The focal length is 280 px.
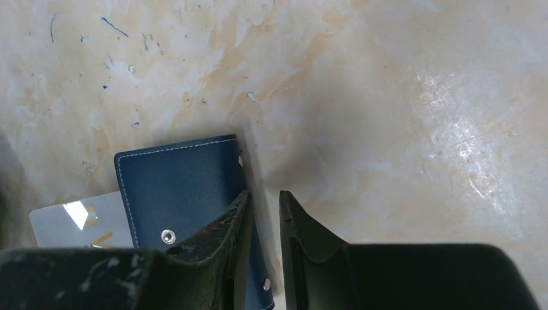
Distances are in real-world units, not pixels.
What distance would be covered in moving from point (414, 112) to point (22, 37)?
0.883 feet

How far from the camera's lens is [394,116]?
0.444 feet

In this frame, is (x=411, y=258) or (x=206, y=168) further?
(x=206, y=168)

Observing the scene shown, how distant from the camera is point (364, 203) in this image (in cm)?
14.6

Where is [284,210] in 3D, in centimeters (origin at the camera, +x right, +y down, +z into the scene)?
(0.5, 2.5, 13.2)

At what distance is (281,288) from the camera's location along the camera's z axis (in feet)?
0.557

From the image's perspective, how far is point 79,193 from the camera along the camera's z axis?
0.690 ft

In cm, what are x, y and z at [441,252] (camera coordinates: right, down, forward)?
(2.0, 1.2, 3.3)

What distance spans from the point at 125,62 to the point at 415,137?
0.583 feet

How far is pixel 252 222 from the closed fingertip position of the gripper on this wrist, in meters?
0.017

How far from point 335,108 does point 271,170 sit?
49 mm

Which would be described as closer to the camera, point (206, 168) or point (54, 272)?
point (54, 272)

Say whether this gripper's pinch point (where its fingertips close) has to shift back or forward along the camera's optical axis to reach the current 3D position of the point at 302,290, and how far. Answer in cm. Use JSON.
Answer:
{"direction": "back", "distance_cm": 7.9}

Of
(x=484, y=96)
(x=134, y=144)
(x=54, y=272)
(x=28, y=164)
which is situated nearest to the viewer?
(x=54, y=272)

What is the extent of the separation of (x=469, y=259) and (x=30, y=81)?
0.279m

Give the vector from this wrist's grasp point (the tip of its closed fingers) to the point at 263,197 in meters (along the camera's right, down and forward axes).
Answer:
(-0.002, 0.004, 0.015)

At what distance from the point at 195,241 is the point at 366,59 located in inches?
4.44

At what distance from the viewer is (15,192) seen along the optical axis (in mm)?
234

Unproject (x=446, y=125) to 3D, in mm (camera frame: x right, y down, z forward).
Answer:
(80, -15, 129)

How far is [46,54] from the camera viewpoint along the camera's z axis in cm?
19.9

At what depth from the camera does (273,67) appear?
150 millimetres

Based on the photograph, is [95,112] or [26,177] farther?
[26,177]

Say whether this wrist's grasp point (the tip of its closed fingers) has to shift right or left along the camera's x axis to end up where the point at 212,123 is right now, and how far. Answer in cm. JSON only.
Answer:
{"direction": "left", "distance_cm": 3.3}

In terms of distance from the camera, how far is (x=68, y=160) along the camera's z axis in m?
0.208

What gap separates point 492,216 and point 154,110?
7.60 inches

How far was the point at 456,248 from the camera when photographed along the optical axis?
34mm

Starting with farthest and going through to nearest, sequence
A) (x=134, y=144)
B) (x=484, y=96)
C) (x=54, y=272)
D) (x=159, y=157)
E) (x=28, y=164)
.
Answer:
(x=28, y=164), (x=134, y=144), (x=159, y=157), (x=484, y=96), (x=54, y=272)
